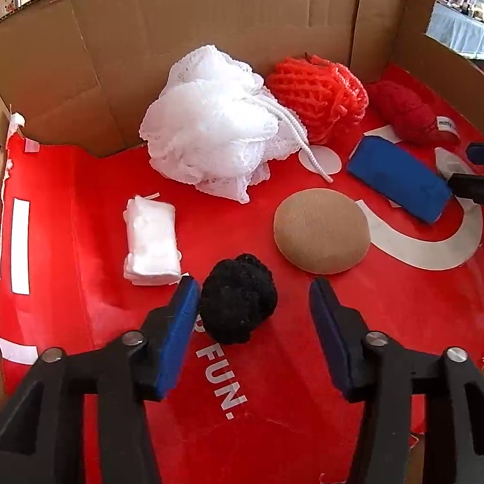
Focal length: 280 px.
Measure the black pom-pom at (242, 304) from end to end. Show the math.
Physical size ≈ 3.3 cm
Edges: (209, 273), (261, 323)
Size in the image = √((261 − 209)² + (323 − 273)²) = 72 px
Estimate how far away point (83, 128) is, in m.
0.172
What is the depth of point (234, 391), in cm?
11.4
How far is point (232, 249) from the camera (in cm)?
15.6
